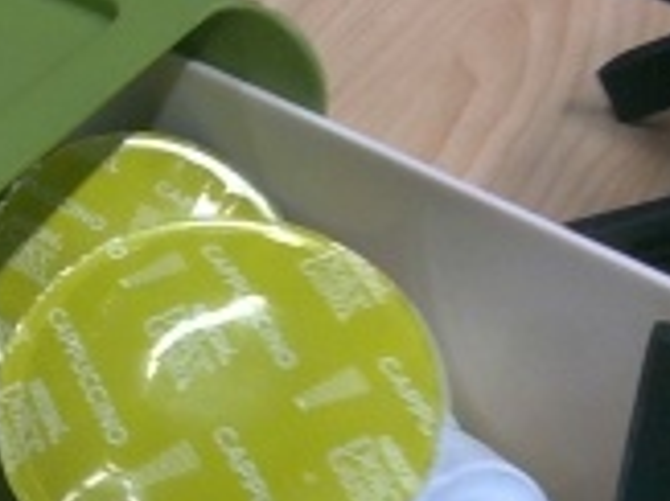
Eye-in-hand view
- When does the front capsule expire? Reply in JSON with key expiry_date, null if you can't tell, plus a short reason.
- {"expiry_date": null, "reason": "can't tell, no expiry date is visible in the photo"}
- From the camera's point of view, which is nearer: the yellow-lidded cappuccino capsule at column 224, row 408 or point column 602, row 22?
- The yellow-lidded cappuccino capsule at column 224, row 408.
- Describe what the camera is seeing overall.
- Two capsules with shiny yellow-green lids printed with "CAPPUCCINO" sit overlapping in an open box with a pale inside and green flaps. The box is on a light brown surface, and dark parts show at the right edge. The image is a bit blurry.
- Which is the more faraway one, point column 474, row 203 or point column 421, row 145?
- Point column 421, row 145.
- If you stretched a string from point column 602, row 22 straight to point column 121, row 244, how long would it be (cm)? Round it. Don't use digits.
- Thirty-two centimetres.
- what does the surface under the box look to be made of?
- Wood, or a wood-look laminate
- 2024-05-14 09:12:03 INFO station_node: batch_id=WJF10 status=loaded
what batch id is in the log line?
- WJF10
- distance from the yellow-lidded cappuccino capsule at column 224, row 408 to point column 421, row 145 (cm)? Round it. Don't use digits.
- Twenty-three centimetres.
